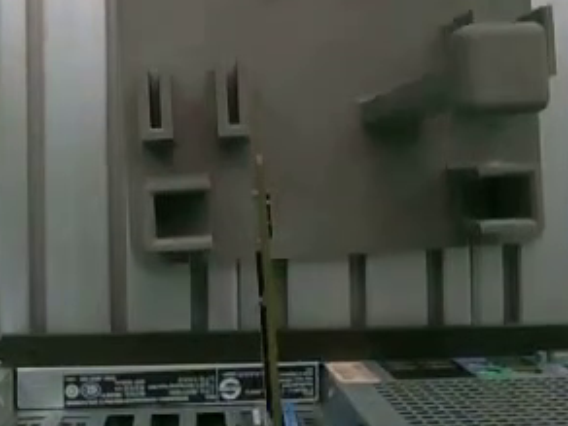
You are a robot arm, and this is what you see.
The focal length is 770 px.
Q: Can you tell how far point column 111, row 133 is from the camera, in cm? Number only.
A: 37.4
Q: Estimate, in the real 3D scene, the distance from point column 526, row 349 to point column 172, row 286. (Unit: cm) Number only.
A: 17.4
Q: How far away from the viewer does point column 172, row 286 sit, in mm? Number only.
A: 381
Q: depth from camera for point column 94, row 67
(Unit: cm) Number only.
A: 37.3
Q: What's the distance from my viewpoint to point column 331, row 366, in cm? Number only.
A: 36.0
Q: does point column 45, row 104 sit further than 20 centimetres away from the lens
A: Yep
